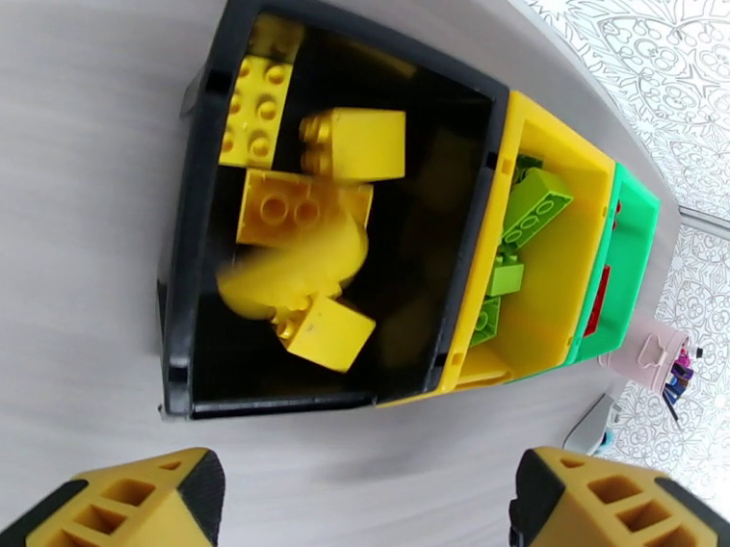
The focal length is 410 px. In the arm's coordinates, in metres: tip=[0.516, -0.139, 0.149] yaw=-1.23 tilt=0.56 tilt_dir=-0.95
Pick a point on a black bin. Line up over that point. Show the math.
Black bin: pixel (177, 289)
Where the gripper would land: (226, 308)
Gap right in the picture ≈ -0.030 m
Gap up in the picture ≈ 0.038 m
Picture right, in the arm's axes = (cos(yaw), sin(yaw)) = (cos(-1.23), sin(-1.23)) = (0.334, -0.942)
Picture up, in the arm's axes = (-sin(yaw), cos(yaw)) = (0.942, 0.334)
Move = gap right * picture right + gap up * picture up = -0.030 * (0.334, -0.942) + 0.038 * (0.942, 0.334) = (0.026, 0.041) m
Target = tip + move = (0.516, -0.139) + (0.026, 0.041) = (0.542, -0.098) m
Distance to move = sqrt(0.026^2 + 0.041^2) = 0.049 m
Already lined up (within 0.02 m)? 0.049 >= 0.02, so no
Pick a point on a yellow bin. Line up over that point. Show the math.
Yellow bin: pixel (499, 194)
Where the gripper would land: (226, 308)
Gap right in the picture ≈ 0.098 m
Gap up in the picture ≈ 0.060 m
Picture right, in the arm's axes = (cos(yaw), sin(yaw)) = (cos(-1.23), sin(-1.23)) = (0.334, -0.942)
Picture up, in the arm's axes = (-sin(yaw), cos(yaw)) = (0.942, 0.334)
Move = gap right * picture right + gap up * picture up = 0.098 * (0.334, -0.942) + 0.060 * (0.942, 0.334) = (0.089, -0.072) m
Target = tip + move = (0.516, -0.139) + (0.089, -0.072) = (0.605, -0.211) m
Distance to move = sqrt(0.089^2 + (-0.072)^2) = 0.114 m
Already lined up (within 0.02 m)? 0.114 >= 0.02, so no
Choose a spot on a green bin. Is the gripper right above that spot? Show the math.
Green bin: pixel (634, 249)
Where the gripper would land: (226, 308)
Gap right in the picture ≈ 0.321 m
Gap up in the picture ≈ 0.010 m
Picture right, in the arm's axes = (cos(yaw), sin(yaw)) = (cos(-1.23), sin(-1.23)) = (0.334, -0.942)
Picture up, in the arm's axes = (-sin(yaw), cos(yaw)) = (0.942, 0.334)
Move = gap right * picture right + gap up * picture up = 0.321 * (0.334, -0.942) + 0.010 * (0.942, 0.334) = (0.117, -0.299) m
Target = tip + move = (0.516, -0.139) + (0.117, -0.299) = (0.633, -0.438) m
Distance to move = sqrt(0.117^2 + (-0.299)^2) = 0.321 m
Lined up (within 0.02 m)? 0.321 >= 0.02, so no
